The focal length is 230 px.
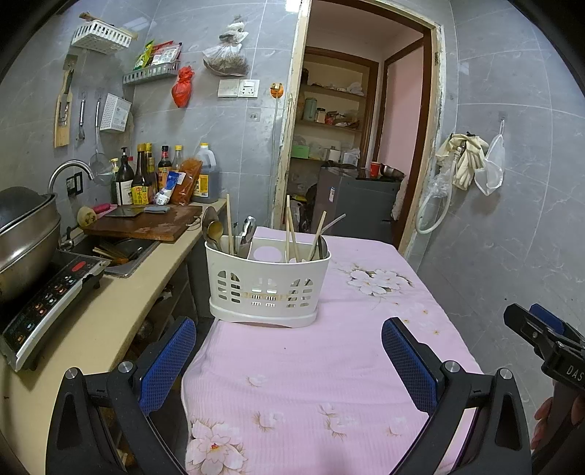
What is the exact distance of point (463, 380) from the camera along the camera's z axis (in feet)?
0.169

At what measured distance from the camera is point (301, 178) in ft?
6.897

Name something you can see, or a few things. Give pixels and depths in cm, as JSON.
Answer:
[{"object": "white utensil caddy", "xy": [268, 281], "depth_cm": 31.5}, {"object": "pink cloth", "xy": [329, 365], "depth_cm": 29.7}]

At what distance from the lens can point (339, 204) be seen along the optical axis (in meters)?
1.354

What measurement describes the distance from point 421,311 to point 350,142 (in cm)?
213.3

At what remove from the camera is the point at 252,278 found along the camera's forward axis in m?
0.313

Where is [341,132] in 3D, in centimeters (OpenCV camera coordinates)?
(53.9, -125.5, 202.9)

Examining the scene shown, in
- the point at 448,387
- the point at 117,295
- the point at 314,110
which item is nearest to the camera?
the point at 448,387

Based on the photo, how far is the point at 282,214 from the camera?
1037 millimetres

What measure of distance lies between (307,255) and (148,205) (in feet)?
2.266

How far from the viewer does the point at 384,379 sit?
27.2cm

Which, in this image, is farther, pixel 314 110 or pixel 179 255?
pixel 314 110

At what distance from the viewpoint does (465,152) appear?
68.0 centimetres

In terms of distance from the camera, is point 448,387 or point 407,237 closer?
point 448,387

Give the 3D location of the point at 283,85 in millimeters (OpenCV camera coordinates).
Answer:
(-23, -704, 744)

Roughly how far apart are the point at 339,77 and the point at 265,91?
1615 millimetres

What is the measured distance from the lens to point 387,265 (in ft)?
1.961

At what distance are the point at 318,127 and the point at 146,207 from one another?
1917mm
